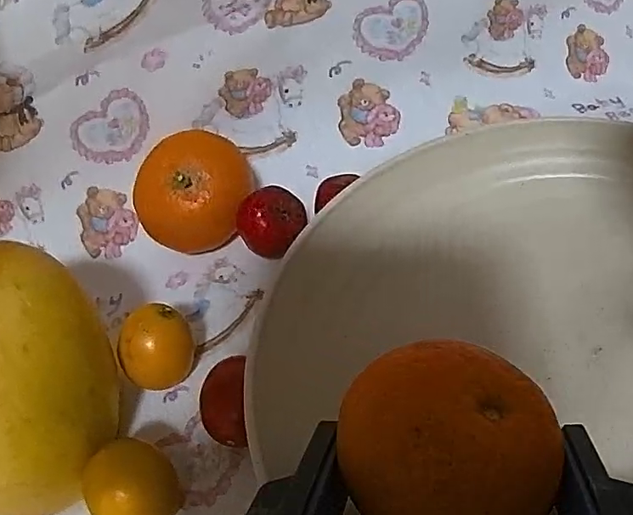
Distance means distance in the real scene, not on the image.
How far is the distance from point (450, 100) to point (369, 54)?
0.05 meters

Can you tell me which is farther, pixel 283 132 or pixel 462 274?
pixel 283 132

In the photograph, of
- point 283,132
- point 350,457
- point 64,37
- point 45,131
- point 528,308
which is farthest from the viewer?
point 283,132

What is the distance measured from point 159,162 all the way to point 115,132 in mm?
34

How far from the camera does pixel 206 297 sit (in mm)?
203

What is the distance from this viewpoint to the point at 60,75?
0.19 meters

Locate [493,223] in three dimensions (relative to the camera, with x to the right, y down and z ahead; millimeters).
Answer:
(61, -12, 176)

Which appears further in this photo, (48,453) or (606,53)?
(606,53)

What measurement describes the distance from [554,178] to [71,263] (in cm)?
21.4

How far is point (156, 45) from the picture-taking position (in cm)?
19.7

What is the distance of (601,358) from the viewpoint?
0.435ft

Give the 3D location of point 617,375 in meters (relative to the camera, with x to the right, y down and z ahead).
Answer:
(0.084, 0.033, 0.128)

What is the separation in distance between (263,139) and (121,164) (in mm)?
67

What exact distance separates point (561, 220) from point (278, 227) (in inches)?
4.06

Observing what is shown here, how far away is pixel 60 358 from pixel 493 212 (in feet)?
0.49

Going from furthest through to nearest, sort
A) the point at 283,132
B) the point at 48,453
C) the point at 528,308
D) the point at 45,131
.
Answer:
the point at 283,132 → the point at 45,131 → the point at 528,308 → the point at 48,453

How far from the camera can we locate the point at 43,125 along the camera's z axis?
0.20 meters

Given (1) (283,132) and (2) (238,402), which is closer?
(2) (238,402)

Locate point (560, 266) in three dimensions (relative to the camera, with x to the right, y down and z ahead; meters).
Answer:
(0.080, 0.002, 0.158)

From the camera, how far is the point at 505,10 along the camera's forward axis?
228mm

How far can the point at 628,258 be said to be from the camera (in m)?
0.15

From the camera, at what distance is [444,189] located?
0.18m

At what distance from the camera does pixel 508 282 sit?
0.523ft
